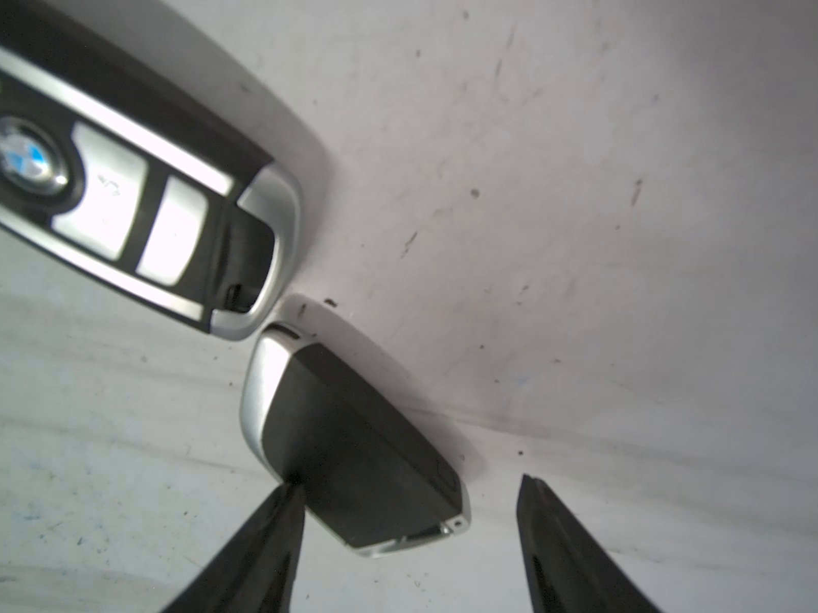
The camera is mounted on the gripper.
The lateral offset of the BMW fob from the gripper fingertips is 5.5 cm left.
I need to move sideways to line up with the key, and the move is 1.7 cm left.
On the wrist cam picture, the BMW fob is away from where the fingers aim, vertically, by 8.0 cm up.
